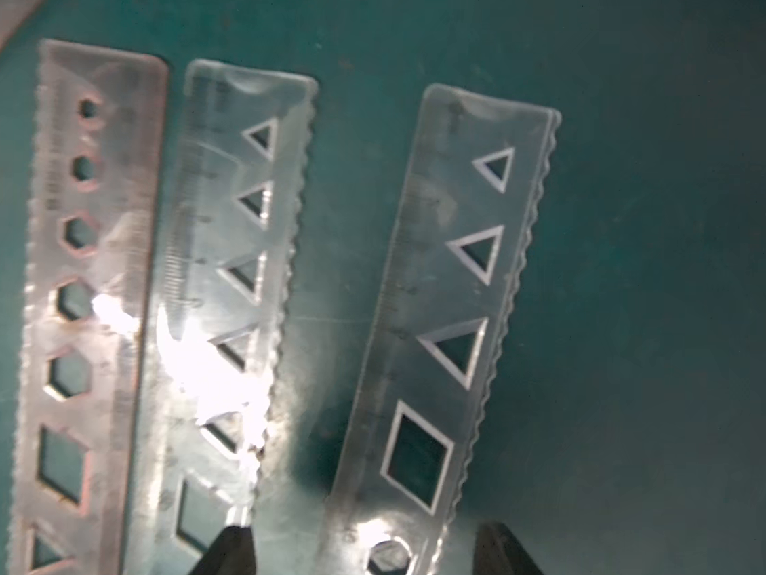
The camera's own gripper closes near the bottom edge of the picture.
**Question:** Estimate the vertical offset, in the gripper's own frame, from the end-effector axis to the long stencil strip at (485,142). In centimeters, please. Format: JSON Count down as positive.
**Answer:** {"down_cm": -7.0}

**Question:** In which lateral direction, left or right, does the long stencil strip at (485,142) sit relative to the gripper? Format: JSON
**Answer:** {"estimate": "right"}

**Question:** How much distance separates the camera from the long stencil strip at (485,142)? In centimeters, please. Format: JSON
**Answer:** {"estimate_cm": 10.9}

